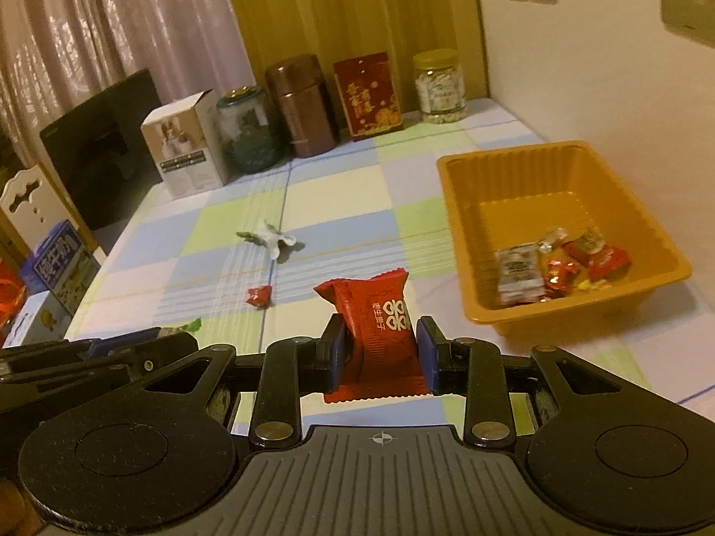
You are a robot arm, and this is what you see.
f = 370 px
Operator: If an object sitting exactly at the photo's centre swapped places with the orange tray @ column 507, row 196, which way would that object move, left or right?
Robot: Right.
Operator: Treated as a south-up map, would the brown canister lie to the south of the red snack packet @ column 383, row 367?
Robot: Yes.
